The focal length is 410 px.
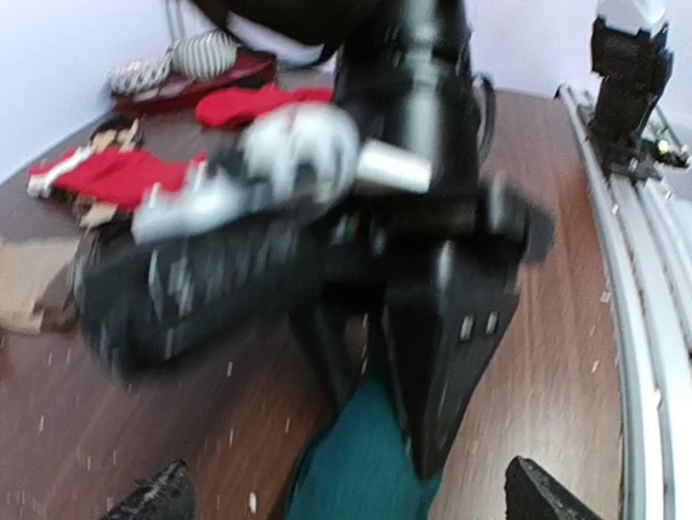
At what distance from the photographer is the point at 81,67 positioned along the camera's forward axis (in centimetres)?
54.2

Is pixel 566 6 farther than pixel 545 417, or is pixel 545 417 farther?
pixel 566 6

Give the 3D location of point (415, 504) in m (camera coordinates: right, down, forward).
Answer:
(0.024, 0.082, 0.119)

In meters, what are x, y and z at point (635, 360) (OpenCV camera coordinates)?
(0.161, 0.054, 0.183)

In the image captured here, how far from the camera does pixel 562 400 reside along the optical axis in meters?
0.171

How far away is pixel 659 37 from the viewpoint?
0.270 meters

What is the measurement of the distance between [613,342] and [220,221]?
219mm

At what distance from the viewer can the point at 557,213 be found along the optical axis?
29.0cm

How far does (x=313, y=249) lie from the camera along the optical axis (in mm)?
93

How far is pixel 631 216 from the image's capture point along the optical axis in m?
0.284

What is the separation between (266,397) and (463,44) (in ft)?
0.577

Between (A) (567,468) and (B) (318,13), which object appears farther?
(A) (567,468)

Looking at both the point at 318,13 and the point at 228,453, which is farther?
the point at 228,453

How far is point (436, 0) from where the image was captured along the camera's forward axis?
0.432ft

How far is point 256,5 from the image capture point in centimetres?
10.4

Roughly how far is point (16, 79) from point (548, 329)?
713 millimetres

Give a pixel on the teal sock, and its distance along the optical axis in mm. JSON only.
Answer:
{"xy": [359, 484], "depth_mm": 111}

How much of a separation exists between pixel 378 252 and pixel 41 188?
42.5 cm
